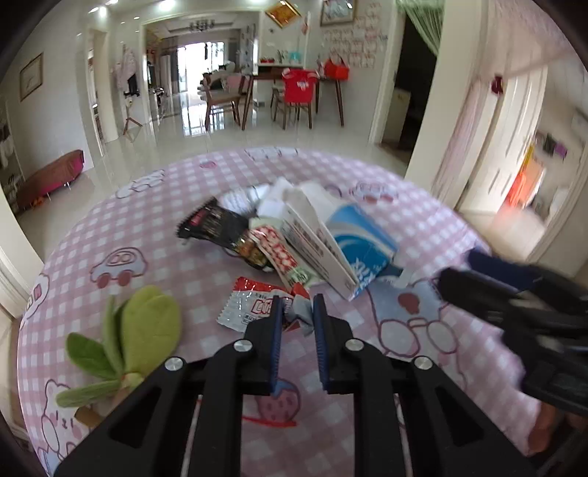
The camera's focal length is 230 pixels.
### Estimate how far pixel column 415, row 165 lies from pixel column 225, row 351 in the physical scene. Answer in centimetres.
About 192.6 cm

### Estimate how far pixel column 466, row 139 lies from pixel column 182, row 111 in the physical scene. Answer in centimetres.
About 442.4 cm

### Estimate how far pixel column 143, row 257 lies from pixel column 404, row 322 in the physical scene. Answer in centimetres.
About 21.9 cm

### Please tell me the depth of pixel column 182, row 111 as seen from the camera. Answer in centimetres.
About 337.8 cm

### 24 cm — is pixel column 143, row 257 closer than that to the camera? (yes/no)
Yes

